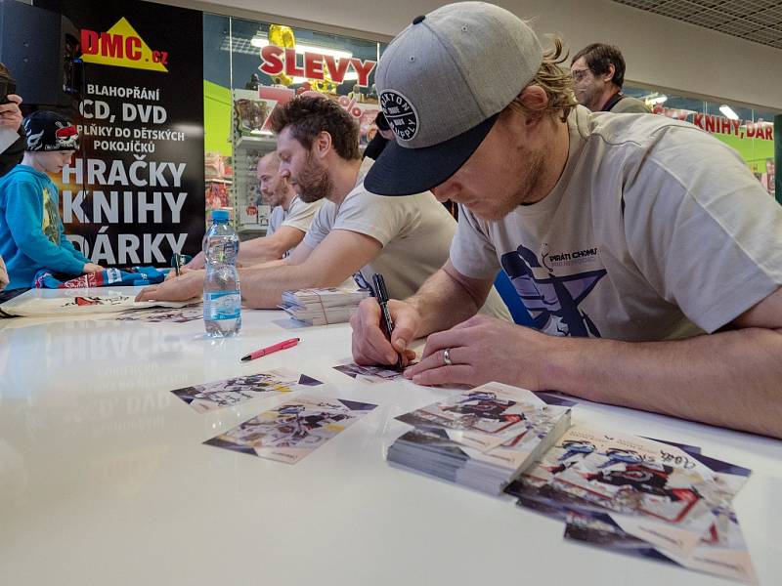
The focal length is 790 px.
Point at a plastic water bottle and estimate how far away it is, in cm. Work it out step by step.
Location: (221, 278)
Edge pixels: (220, 210), (222, 337)
Span in pixels = sqrt((222 - 220)^2 + (337 - 210)^2) = 127 px
Real span: about 22.5 cm
Depth = focal length * real span / span in pixels = 790 * 22.5 / 127 = 140.0 cm
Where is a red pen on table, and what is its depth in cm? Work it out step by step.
Location: (271, 349)
Edge pixels: (241, 359), (300, 338)
Span in pixels = sqrt((300 - 241)^2 + (359 - 338)^2) = 63 px
Real span: about 9.0 cm
Depth = focal length * real span / span in pixels = 790 * 9.0 / 63 = 112.9 cm
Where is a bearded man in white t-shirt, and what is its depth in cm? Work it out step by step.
Location: (340, 219)
Edge pixels: (144, 289), (499, 295)
Span in pixels = sqrt((499 - 144)^2 + (295 - 289)^2) = 355 px
Real span: about 71.6 cm
Depth = focal length * real span / span in pixels = 790 * 71.6 / 355 = 159.3 cm
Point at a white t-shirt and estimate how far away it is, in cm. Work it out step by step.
Location: (398, 237)
Edge pixels: (324, 202), (509, 313)
Span in pixels = sqrt((509 - 324)^2 + (313 - 202)^2) = 216 px
Real span: about 43.2 cm
Depth = focal length * real span / span in pixels = 790 * 43.2 / 216 = 158.0 cm
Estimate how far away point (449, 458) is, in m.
0.719
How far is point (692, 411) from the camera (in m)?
0.815
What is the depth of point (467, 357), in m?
0.924
